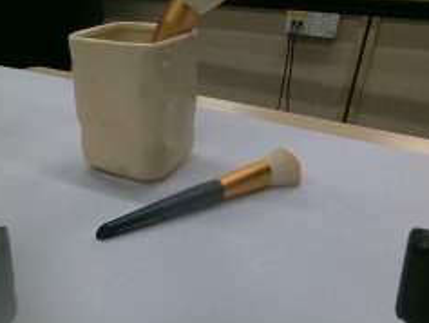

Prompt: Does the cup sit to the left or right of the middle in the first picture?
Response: left

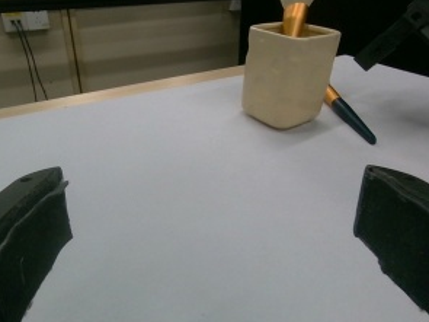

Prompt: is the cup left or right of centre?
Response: right

